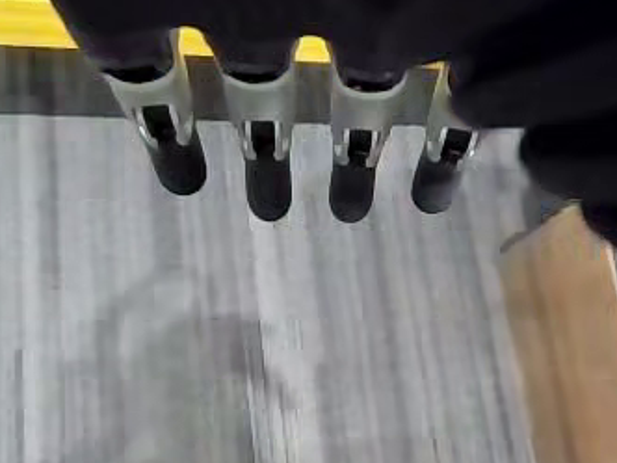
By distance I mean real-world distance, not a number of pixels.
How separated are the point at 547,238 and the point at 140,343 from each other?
1.577 feet

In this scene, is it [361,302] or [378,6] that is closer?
[378,6]

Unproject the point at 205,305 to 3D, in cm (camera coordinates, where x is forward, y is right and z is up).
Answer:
(68.2, -12.3, -8.9)

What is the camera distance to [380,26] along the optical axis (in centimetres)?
7.8

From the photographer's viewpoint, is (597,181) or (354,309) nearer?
(597,181)

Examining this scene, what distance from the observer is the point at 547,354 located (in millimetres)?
676

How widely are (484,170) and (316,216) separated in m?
0.276

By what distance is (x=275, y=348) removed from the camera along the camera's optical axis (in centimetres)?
68.1

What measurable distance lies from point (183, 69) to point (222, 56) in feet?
0.054

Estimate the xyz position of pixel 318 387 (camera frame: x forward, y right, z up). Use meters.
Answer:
(0.673, 0.012, -0.186)

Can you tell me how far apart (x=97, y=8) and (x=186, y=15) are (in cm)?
1.3

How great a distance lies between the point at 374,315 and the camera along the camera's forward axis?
28.74 inches

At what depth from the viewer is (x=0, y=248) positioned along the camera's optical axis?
0.654 metres

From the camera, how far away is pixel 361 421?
0.668 m

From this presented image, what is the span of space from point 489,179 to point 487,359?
0.272m

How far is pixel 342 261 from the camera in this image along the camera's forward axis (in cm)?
75.0

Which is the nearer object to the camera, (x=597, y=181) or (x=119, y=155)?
(x=597, y=181)

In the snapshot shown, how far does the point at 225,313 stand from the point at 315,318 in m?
0.110

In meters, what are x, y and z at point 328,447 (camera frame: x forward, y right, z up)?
(0.646, 0.022, -0.251)

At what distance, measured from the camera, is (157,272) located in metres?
0.685

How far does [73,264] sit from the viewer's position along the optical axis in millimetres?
666
